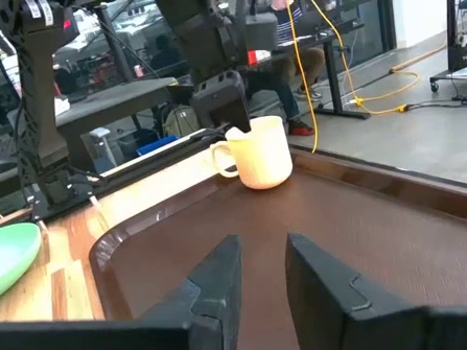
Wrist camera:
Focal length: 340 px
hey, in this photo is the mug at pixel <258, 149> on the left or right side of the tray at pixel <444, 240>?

left

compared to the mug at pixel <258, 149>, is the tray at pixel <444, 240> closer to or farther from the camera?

closer

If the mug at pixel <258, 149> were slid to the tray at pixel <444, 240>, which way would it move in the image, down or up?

down

